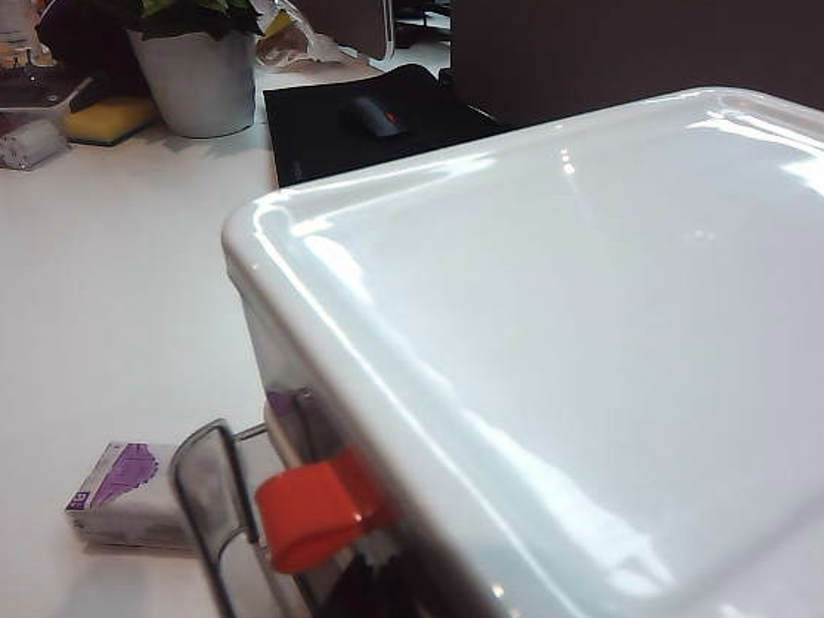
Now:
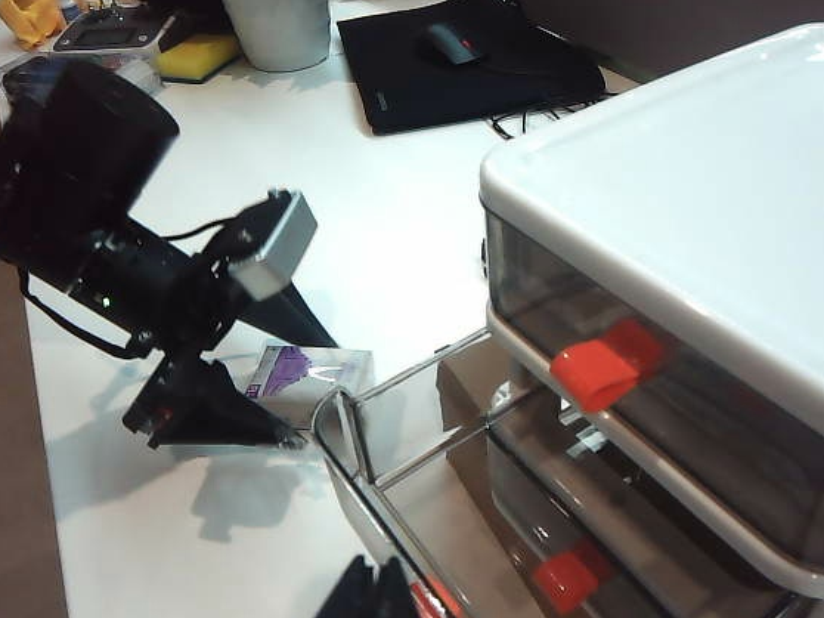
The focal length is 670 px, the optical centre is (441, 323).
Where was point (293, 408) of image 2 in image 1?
[127, 522]
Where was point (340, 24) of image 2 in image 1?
[266, 93]
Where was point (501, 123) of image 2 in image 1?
hidden
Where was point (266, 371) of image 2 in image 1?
[101, 475]
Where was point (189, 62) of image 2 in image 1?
[100, 124]
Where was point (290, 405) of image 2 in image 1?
[123, 519]
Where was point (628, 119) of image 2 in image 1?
[453, 187]
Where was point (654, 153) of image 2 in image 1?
[475, 232]
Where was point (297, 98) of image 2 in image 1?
[211, 164]
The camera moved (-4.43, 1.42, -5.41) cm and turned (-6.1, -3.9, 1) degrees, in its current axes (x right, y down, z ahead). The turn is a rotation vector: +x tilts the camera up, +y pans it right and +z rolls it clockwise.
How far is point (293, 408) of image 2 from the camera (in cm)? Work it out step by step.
Same point in image 1: (127, 522)
Lens distortion: small
With the camera's turn undone = (127, 522) rotated by (6.1, 3.9, -1) degrees = (191, 447)
Shift in x = 191 − 293 = -102 px
Pixels from centre = 191 − 441 = -250 px
Depth = (focal length × move right − pixels from centre × move ahead) ÷ shift = (670 × (-4.43) − (-250) × (-5.41)) ÷ (-102) = (-2968.1 − 1352.5) ÷ (-102) = -4320.6 ÷ (-102) = 42.4 cm
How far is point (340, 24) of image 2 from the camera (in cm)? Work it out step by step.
Same point in image 1: (266, 93)
Lens distortion: small
With the camera's turn undone = (266, 93) rotated by (6.1, 3.9, -1) degrees = (303, 17)
Shift in x = 303 − 340 = -37 px
Pixels from centre = 303 − 441 = -138 px
Depth = (focal length × move right − pixels from centre × move ahead) ÷ shift = (670 × (-4.43) − (-138) × (-5.41)) ÷ (-37) = (-2968.1 − 746.58) ÷ (-37) = -3714.68 ÷ (-37) = 100.4 cm
